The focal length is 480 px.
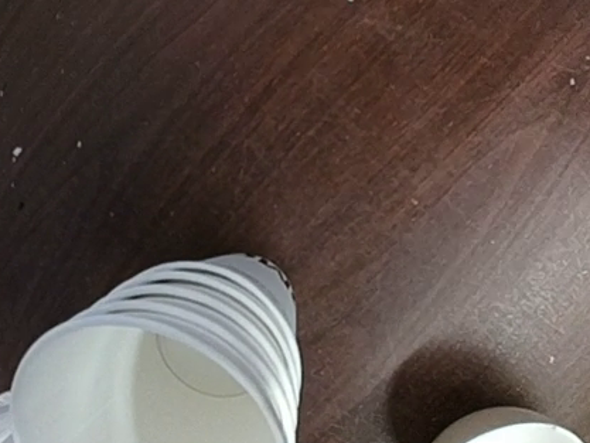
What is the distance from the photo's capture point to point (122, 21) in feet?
0.942

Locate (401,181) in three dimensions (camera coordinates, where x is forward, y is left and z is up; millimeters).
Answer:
(279, -63, 24)

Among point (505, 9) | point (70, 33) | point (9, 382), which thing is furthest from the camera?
point (9, 382)

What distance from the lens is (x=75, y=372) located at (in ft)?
0.476

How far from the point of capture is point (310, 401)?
29.6 cm

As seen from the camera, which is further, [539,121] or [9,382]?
[9,382]

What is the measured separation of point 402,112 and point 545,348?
0.591 ft

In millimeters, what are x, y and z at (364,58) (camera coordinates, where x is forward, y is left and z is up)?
(275, -42, 98)

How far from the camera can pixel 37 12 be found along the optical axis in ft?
0.960

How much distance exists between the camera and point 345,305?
289 millimetres

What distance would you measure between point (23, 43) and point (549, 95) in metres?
0.365

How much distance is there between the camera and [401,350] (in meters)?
0.288

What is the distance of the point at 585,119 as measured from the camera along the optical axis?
0.263 m

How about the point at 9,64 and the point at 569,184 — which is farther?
the point at 9,64

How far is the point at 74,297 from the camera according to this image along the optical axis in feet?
1.008

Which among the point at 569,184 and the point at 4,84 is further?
the point at 4,84

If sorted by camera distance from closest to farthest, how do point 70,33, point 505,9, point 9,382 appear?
point 505,9
point 70,33
point 9,382

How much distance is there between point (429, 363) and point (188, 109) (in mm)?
221

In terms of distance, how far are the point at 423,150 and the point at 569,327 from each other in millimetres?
154

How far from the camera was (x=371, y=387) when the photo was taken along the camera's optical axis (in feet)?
0.957

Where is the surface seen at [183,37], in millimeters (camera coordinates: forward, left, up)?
(284, 71, 118)

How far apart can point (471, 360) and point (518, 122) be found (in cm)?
15.3

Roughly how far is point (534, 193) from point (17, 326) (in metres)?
0.376
